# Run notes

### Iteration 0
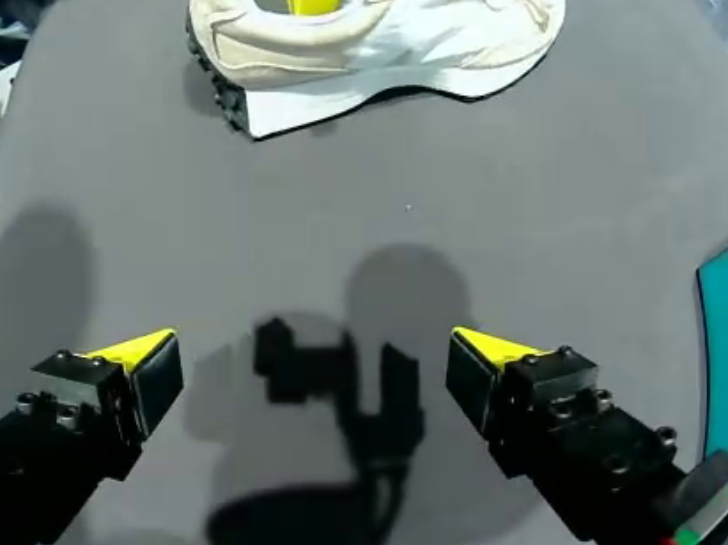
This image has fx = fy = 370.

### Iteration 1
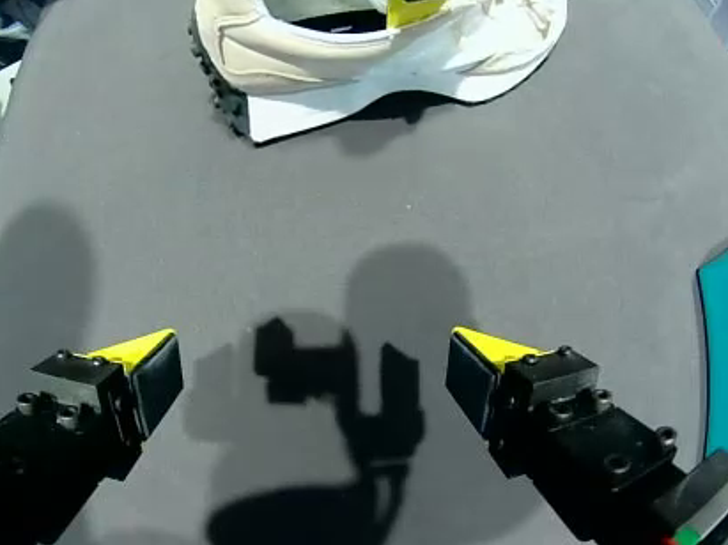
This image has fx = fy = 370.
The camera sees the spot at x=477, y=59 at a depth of 207 mm.
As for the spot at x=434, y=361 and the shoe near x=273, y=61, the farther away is the spot at x=434, y=361.
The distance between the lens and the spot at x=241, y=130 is 223 mm.
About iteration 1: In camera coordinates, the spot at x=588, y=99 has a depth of 251 mm.
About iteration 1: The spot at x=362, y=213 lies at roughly 226 mm from the camera.
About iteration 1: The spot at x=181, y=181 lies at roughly 222 mm from the camera.
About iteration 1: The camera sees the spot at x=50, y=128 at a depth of 221 mm.
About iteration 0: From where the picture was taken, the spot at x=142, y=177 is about 221 mm away.
